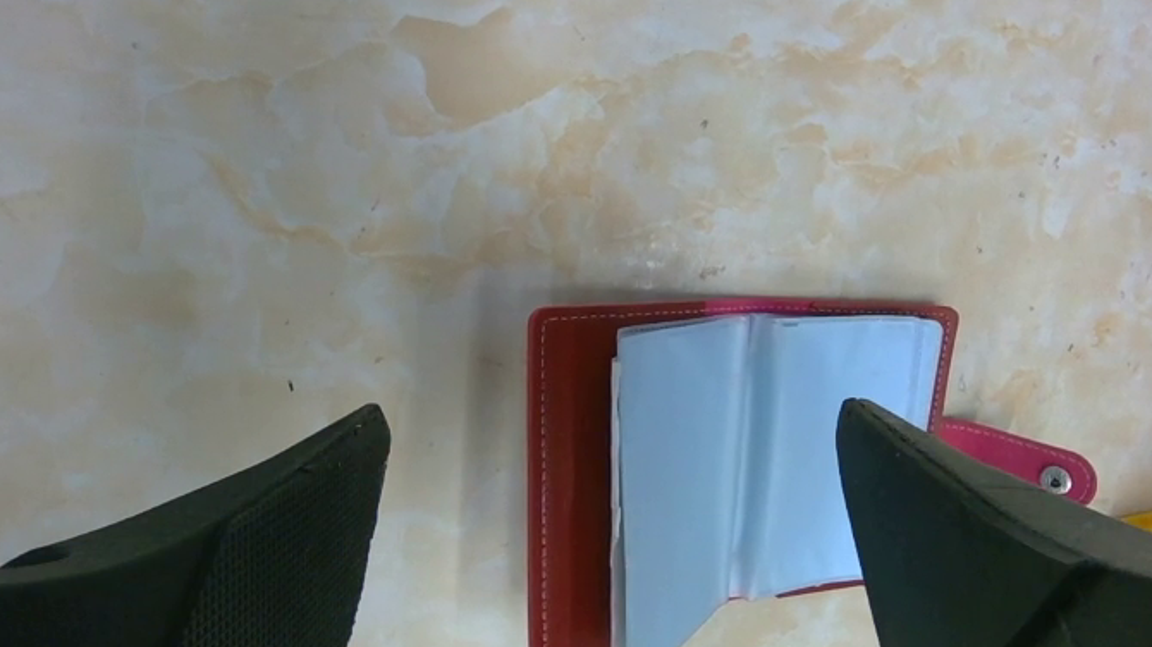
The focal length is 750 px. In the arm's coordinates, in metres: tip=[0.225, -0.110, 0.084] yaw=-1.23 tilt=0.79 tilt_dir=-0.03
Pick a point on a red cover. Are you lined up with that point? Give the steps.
Red cover: pixel (571, 331)
Where the gripper would land if lowered straight down: (539, 360)
Offset right in the picture ≈ 0.009 m
Offset up in the picture ≈ 0.007 m
Picture right, in the arm's axes = (cos(yaw), sin(yaw)) = (cos(-1.23), sin(-1.23)) = (0.334, -0.942)
Picture up, in the arm's axes = (-sin(yaw), cos(yaw)) = (0.942, 0.334)
Move = offset right · picture right + offset up · picture up = 0.009 · (0.334, -0.942) + 0.007 · (0.942, 0.334) = (0.010, -0.006) m
New position = tip + move = (0.225, -0.110) + (0.010, -0.006) = (0.235, -0.116) m
Length of the move = √(0.010² + (-0.006)²) = 0.012 m
Lined up (within 0.02 m)? 0.012 < 0.02, so yes
